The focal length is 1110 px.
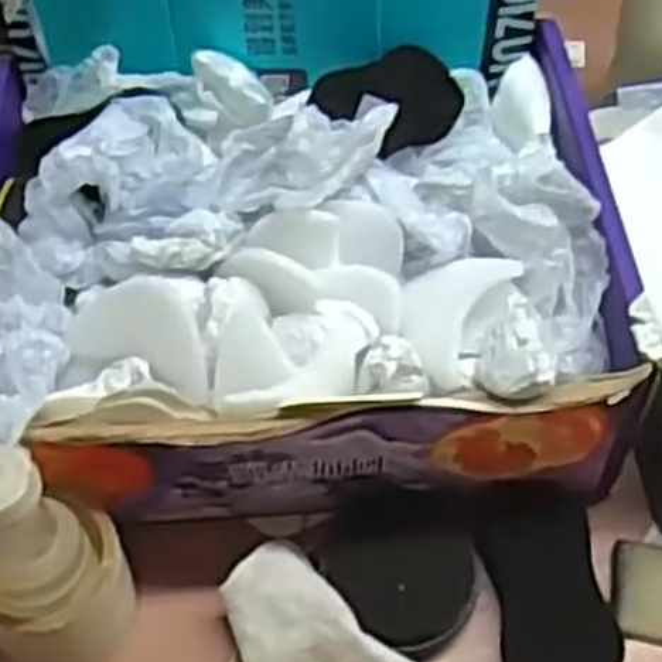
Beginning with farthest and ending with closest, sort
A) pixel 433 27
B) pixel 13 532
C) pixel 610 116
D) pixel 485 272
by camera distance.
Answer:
1. pixel 610 116
2. pixel 433 27
3. pixel 485 272
4. pixel 13 532

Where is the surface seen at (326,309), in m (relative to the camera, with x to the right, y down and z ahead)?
(-0.003, -0.013, 0.634)

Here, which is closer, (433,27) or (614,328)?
(614,328)

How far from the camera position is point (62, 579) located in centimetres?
59.8

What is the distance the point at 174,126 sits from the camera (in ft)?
2.290

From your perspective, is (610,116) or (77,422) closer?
(77,422)

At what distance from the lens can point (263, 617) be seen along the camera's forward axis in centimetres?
65.4

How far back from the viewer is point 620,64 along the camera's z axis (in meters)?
0.847

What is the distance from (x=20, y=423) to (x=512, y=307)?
10.77 inches

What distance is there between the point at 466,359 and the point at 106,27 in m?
0.346

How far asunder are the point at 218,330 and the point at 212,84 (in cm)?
19.7

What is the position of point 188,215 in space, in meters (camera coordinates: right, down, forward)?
(-0.084, -0.068, 0.654)

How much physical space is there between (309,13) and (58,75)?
0.184 metres

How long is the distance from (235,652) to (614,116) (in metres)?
0.466

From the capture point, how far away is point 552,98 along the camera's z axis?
752mm

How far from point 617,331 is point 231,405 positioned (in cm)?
22.5

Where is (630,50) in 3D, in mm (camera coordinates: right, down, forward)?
(224, -211, 831)

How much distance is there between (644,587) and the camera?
0.685 metres

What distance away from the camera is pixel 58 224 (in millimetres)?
680

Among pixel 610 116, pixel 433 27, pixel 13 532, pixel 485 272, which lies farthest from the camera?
pixel 610 116

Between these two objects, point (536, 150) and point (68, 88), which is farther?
point (68, 88)

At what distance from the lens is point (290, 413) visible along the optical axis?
0.611 metres

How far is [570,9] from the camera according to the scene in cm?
99.4
